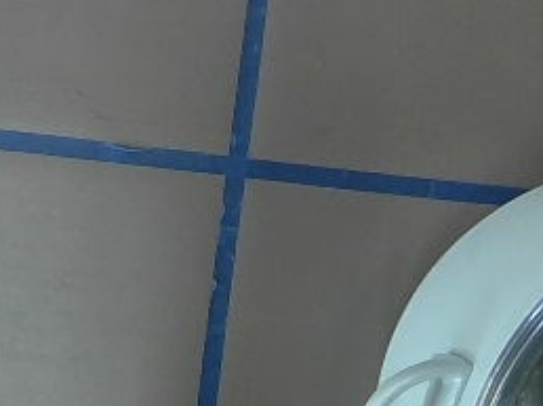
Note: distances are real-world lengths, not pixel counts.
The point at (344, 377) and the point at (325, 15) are 7 inches apart.
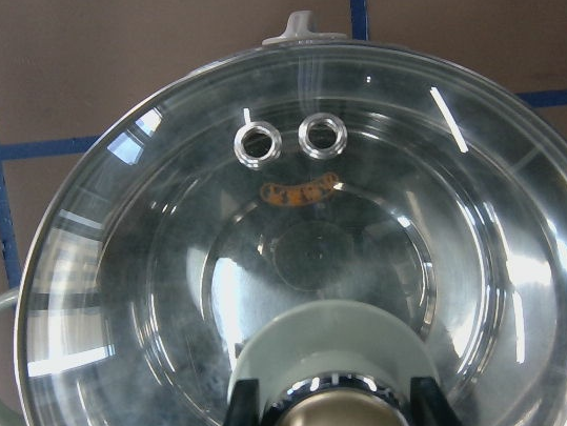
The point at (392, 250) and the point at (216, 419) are 5 inches apart.
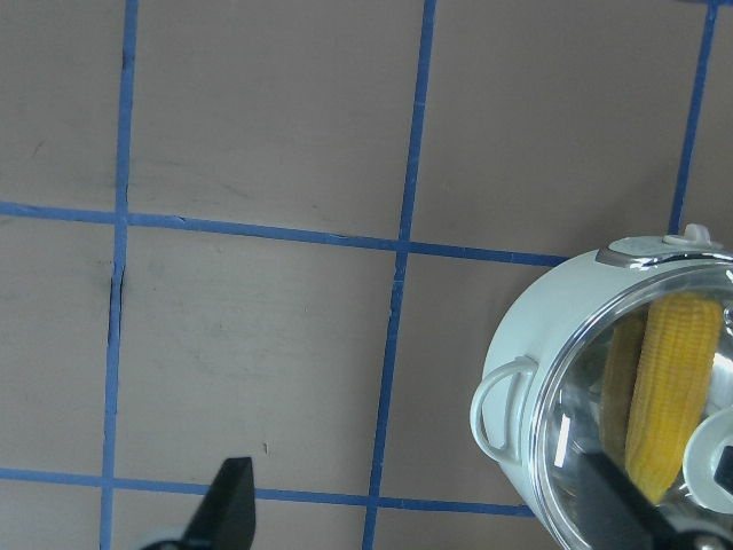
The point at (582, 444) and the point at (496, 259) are 7 inches apart.
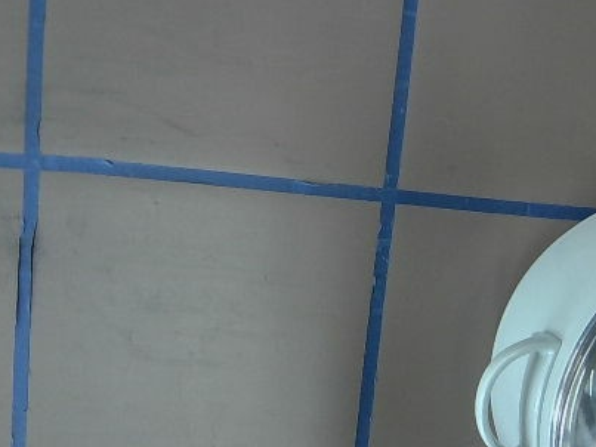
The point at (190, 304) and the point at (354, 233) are 5 inches apart.
